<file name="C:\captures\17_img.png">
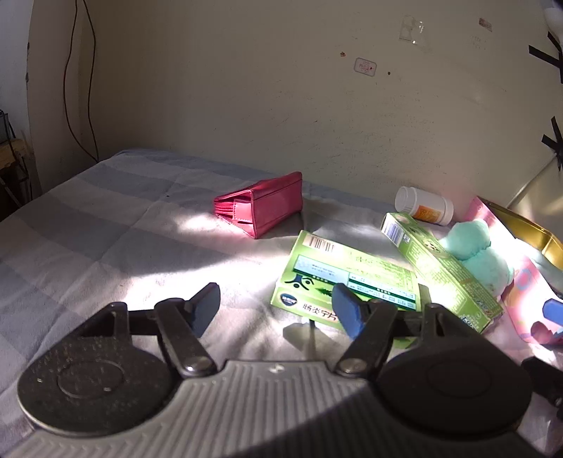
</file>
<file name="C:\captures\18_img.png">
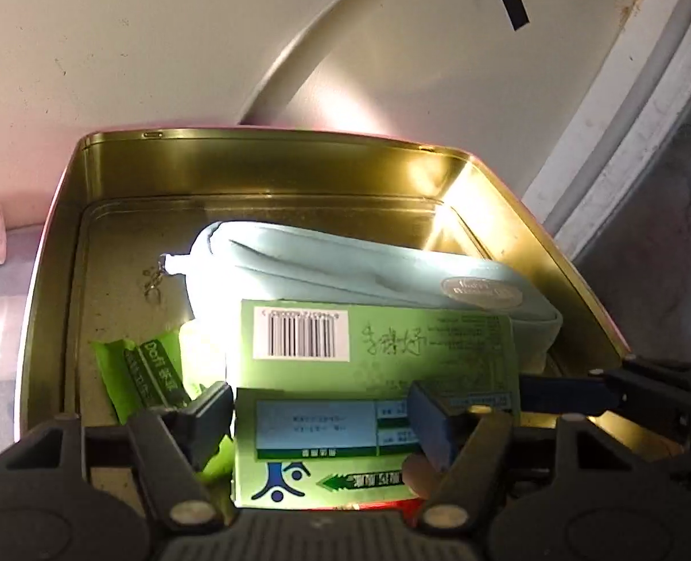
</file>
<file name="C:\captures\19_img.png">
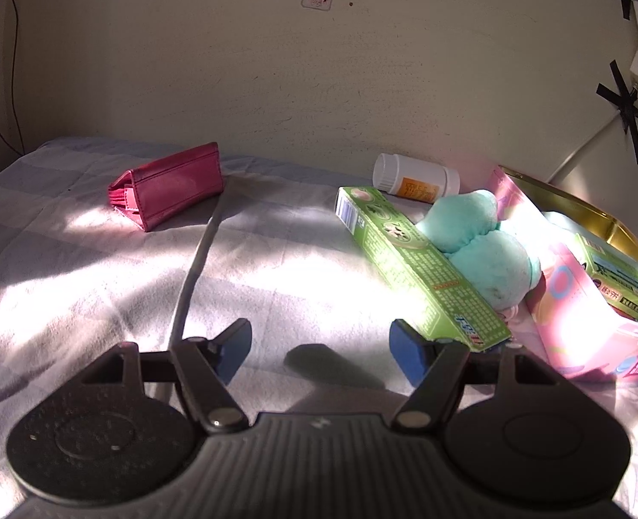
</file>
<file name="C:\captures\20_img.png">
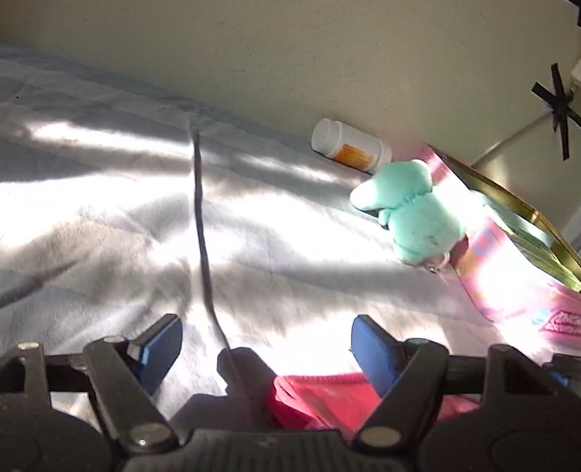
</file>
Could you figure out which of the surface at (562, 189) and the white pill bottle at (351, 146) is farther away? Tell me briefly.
It would be the surface at (562, 189).
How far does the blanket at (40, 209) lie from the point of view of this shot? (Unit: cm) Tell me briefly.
20.2 centimeters, roughly.
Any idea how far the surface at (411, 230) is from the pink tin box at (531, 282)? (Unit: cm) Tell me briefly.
Approximately 13.2 centimeters.
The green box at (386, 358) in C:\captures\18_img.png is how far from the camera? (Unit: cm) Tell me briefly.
I'd estimate 14.8 centimeters.
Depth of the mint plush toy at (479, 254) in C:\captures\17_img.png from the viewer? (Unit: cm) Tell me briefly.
23.7 centimeters.
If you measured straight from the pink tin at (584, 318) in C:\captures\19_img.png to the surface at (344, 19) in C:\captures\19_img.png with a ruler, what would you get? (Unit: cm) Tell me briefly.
Straight line: 37.6 centimeters.
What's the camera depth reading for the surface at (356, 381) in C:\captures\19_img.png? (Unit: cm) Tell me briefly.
That's 17.2 centimeters.
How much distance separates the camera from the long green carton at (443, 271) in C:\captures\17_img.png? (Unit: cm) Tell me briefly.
It's about 23.5 centimeters away.
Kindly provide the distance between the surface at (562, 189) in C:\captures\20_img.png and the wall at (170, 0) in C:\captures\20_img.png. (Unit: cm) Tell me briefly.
That's roughly 77.7 centimeters.
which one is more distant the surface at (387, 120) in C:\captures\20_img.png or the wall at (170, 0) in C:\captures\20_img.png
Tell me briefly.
I think the surface at (387, 120) in C:\captures\20_img.png.
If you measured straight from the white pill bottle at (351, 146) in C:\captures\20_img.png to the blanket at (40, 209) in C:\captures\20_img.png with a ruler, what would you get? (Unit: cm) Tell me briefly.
approx 38.1 centimeters
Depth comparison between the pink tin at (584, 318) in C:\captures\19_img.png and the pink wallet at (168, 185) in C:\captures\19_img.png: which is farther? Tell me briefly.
The farther one is the pink wallet.
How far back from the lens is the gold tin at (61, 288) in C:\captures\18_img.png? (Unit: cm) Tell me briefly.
That's 17.6 centimeters.
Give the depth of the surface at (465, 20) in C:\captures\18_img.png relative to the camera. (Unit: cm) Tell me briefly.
Somewhere near 27.2 centimeters.
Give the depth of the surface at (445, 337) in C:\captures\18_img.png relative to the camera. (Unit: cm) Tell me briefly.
It's 15.8 centimeters away.
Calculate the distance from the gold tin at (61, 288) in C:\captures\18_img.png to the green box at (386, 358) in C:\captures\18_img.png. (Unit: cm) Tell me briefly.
I get 15.7 centimeters.
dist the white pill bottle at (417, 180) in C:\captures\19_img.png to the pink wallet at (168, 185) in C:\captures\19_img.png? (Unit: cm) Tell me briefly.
Straight line: 27.0 centimeters.
